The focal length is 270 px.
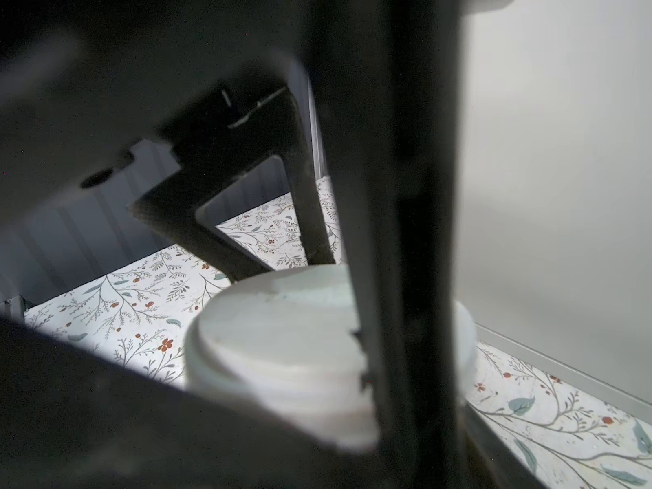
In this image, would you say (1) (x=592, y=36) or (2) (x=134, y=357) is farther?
(2) (x=134, y=357)

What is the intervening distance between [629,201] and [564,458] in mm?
212

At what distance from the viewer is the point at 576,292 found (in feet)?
0.810

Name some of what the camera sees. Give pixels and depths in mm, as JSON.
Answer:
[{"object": "counter", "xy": [592, 169], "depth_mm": 204}]

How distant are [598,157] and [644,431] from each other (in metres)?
0.246

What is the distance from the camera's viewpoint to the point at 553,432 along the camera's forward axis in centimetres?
25.5

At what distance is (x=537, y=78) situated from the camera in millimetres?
203

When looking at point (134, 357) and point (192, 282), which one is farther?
point (192, 282)

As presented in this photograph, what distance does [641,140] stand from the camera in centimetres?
18.1

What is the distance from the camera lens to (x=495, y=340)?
0.325 meters

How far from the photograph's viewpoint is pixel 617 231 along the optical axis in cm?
21.0

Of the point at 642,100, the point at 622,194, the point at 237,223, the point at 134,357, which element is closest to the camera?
the point at 642,100

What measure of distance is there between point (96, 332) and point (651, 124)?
2.024 ft

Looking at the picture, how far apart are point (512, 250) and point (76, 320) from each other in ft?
1.928

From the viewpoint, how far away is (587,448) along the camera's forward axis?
0.242m

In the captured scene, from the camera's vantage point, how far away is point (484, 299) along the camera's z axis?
0.313 m

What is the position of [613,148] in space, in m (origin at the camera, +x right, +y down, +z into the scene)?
(0.210, -0.066, 0.192)

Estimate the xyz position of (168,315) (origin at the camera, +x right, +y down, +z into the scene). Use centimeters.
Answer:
(-23.4, 9.8, 41.9)
